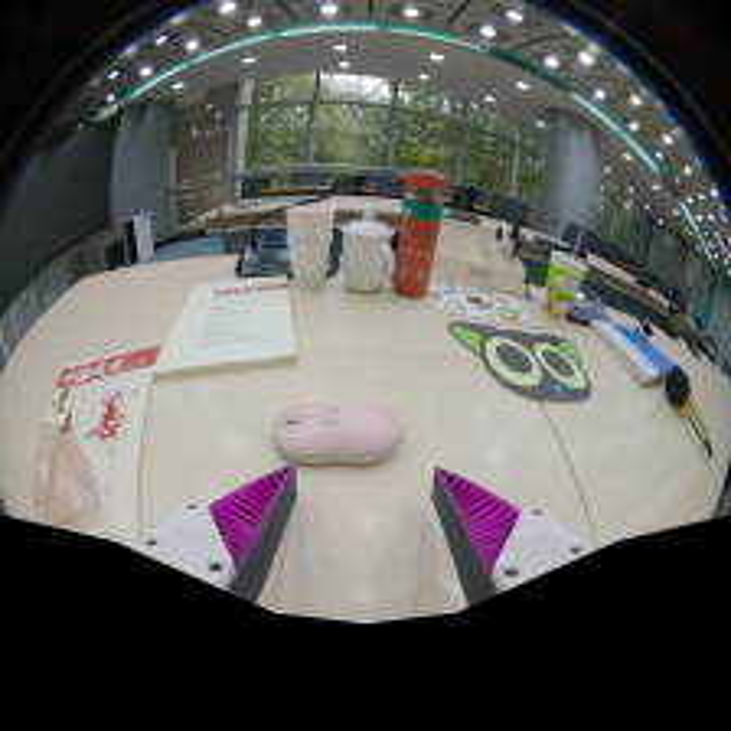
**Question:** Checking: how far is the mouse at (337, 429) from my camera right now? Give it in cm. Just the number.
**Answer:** 21.3

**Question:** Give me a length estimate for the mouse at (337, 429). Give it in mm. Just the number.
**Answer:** 104

